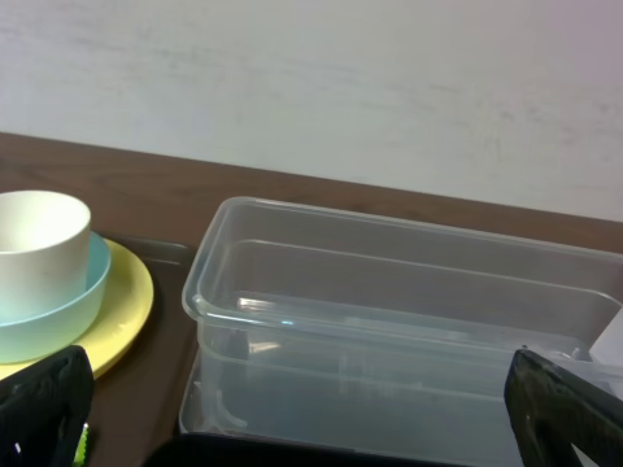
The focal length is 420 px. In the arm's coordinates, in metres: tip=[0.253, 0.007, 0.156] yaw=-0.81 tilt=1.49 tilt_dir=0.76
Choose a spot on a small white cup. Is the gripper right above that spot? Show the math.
Small white cup: pixel (18, 232)
Where the gripper would land: below the image
Offset right in the image ≈ -0.179 m
Offset up in the image ≈ 0.176 m
Image right, in the arm's axes = (cos(yaw), sin(yaw)) = (cos(-0.81), sin(-0.81)) = (0.689, -0.724)
Image up, in the arm's axes = (-sin(yaw), cos(yaw)) = (0.724, 0.689)
Move = offset right × image right + offset up × image up = -0.179 × (0.689, -0.724) + 0.176 × (0.724, 0.689) = (0.004, 0.251) m
Goal = tip + move = (0.253, 0.007) + (0.004, 0.251) = (0.257, 0.258) m
Length of the move = √(0.004² + 0.251²) = 0.251 m
Lined up (within 0.02 m)? 0.251 ≥ 0.02, so no
